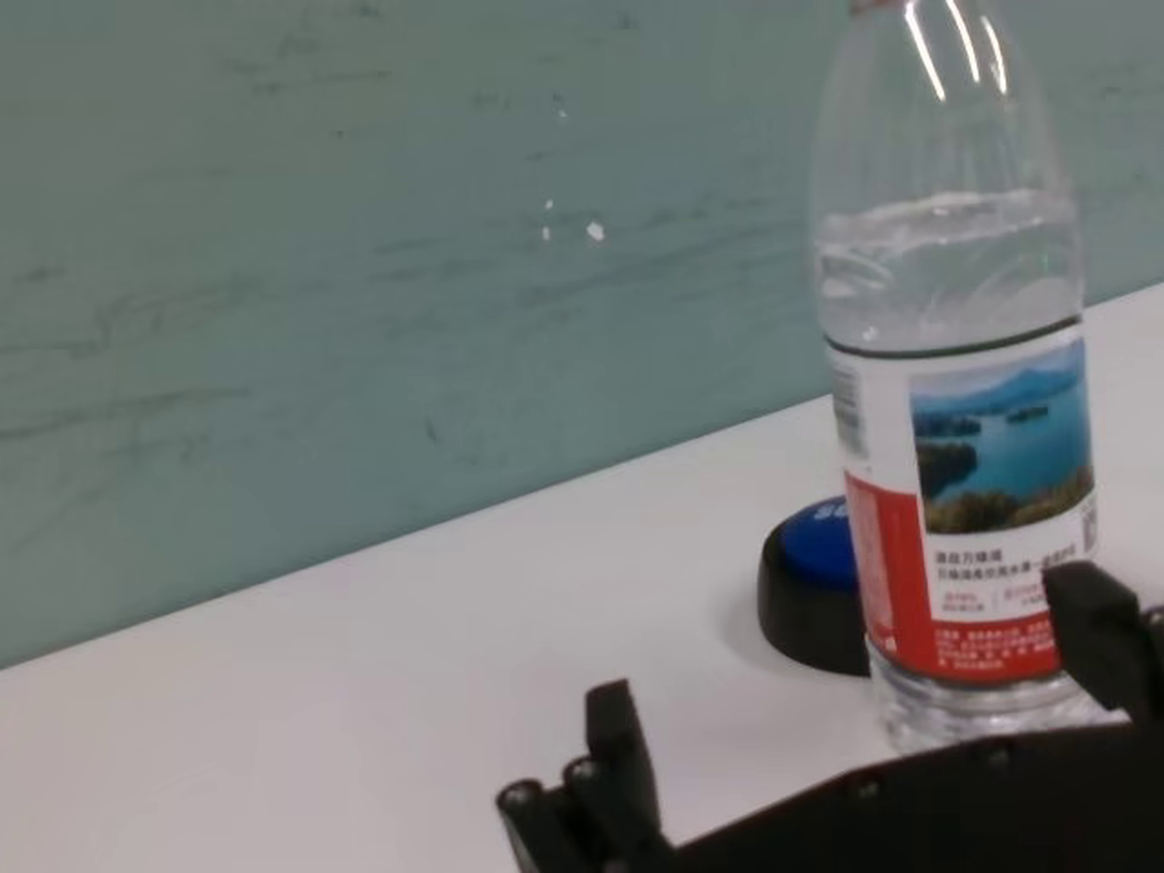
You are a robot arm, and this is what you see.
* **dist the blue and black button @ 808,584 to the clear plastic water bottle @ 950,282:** 5.5 inches.
